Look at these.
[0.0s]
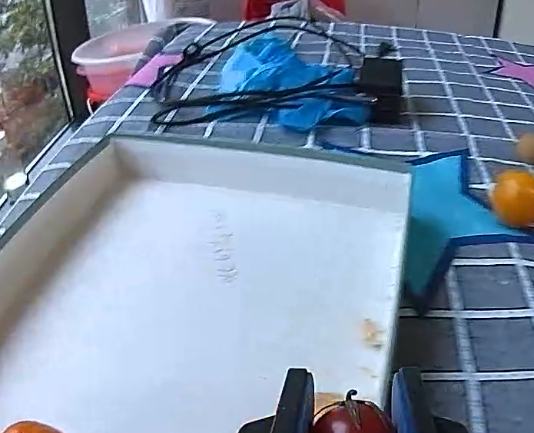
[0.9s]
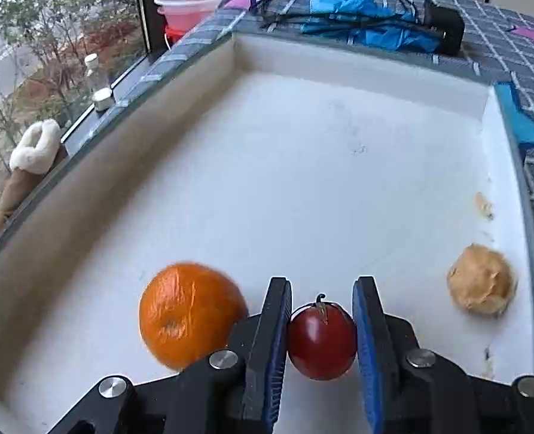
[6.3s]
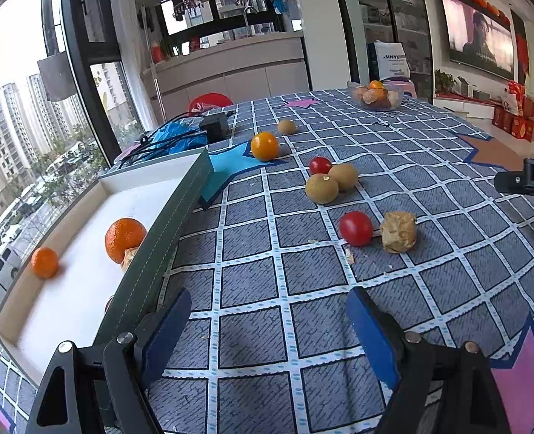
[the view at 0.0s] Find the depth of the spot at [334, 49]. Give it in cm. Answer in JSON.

{"result_cm": 53.6}

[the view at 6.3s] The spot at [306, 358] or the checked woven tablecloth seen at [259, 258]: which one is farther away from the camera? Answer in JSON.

{"result": "checked woven tablecloth seen at [259, 258]"}

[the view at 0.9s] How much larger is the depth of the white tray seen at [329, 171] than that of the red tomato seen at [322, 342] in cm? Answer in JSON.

{"result_cm": 9.3}

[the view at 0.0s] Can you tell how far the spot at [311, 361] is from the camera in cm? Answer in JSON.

{"result_cm": 19.9}

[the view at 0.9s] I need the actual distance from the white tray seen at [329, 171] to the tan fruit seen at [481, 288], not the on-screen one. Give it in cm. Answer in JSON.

{"result_cm": 10.4}

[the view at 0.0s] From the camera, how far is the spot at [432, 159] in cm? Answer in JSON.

{"result_cm": 33.1}

